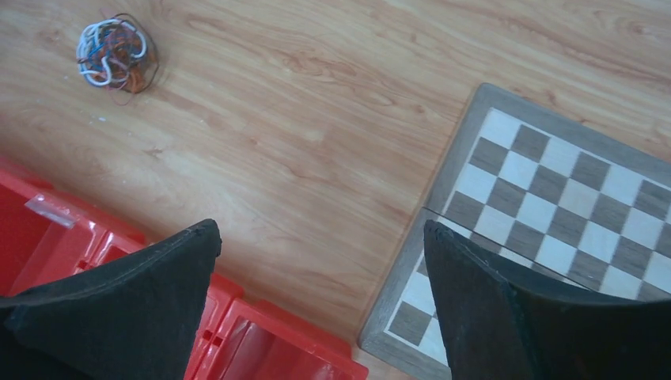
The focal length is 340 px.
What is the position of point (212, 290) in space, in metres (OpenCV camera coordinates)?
(-0.095, 0.082, 0.269)

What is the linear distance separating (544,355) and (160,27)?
1.517 feet

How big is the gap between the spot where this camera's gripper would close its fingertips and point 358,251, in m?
0.205

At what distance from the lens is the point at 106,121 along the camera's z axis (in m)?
0.378

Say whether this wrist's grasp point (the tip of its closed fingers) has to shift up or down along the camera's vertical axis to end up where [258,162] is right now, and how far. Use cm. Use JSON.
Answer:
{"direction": "up", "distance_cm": 4.5}

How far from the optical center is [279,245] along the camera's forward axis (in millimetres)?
350

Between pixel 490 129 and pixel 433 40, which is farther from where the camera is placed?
pixel 433 40

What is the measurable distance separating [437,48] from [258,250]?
0.293 m

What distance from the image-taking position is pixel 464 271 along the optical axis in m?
0.100

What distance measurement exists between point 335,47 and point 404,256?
23.9 cm

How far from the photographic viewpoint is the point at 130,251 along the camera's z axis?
0.909 ft

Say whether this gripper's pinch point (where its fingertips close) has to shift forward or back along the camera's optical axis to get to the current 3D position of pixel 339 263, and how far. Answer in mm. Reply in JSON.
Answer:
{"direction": "forward", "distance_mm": 196}

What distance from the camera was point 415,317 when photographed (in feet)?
1.020

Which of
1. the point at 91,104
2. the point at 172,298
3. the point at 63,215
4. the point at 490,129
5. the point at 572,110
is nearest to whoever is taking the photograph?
the point at 172,298

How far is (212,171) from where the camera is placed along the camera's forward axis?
1.196 feet

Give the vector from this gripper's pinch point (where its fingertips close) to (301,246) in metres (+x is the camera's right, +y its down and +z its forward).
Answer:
(-0.026, 0.042, 0.200)

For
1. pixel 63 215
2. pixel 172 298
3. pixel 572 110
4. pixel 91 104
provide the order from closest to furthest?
pixel 172 298, pixel 63 215, pixel 572 110, pixel 91 104

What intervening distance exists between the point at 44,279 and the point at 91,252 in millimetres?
134

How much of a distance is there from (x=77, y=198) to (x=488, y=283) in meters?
0.414

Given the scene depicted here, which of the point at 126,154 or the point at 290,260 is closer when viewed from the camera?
the point at 290,260

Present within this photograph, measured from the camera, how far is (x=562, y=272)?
1.017 ft

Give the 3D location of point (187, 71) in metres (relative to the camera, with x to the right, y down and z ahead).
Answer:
(-0.164, -0.132, 0.383)

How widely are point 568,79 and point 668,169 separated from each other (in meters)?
0.126

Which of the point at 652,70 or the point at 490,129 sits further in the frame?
the point at 652,70

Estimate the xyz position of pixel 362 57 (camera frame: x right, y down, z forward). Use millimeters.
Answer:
(33, -145, 376)

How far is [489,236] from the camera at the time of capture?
1.043 feet

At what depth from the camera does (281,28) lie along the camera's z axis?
38.5 cm
